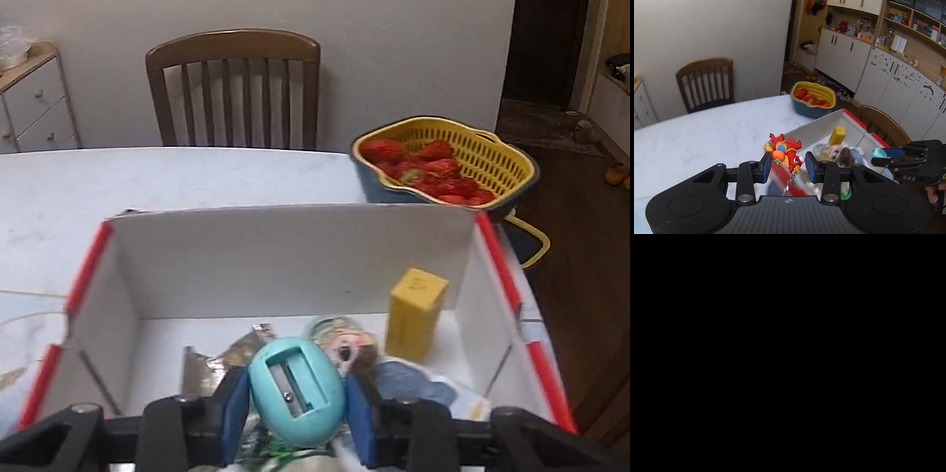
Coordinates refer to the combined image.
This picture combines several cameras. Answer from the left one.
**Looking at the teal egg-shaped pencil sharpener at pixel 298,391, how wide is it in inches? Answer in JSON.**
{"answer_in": 1.0}

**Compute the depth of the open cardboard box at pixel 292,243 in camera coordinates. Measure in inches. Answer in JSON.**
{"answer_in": 13.7}

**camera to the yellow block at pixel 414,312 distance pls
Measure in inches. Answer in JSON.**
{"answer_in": 12.3}

